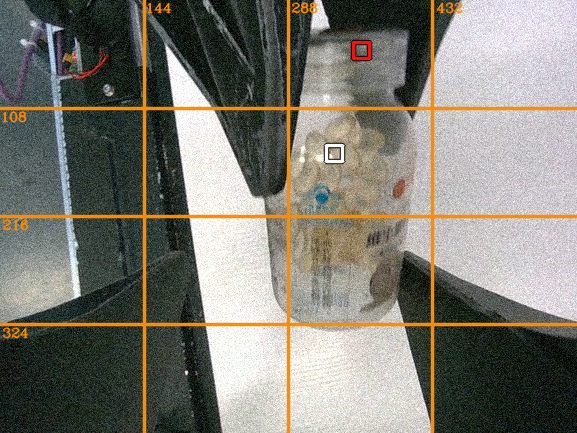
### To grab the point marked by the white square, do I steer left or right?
Right.

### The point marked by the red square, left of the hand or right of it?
Right.

